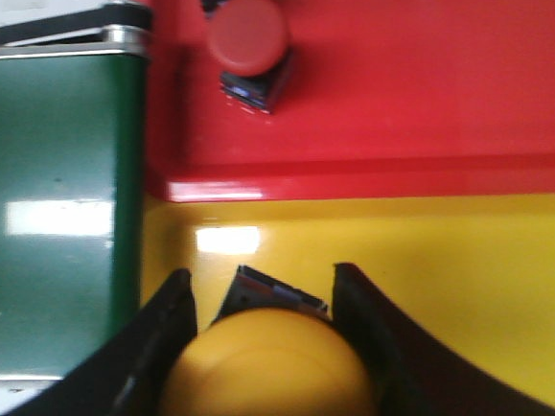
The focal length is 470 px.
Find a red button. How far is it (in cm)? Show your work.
Position in the image: (248, 37)
Endpoints: (218, 60), (280, 9)
Size in the image = sqrt((280 - 218)**2 + (60 - 9)**2) = 80 px
Physical size ~ 3.6 cm
Depth = focal length * physical size / size in the image = 470 * 3.6 / 80 = 21.1 cm
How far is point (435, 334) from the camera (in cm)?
26.7
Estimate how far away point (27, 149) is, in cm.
22.6
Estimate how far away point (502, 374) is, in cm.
26.3
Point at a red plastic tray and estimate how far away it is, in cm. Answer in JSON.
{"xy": [427, 89], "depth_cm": 27.9}
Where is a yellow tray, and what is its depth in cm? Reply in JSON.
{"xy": [474, 267], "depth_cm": 26.9}
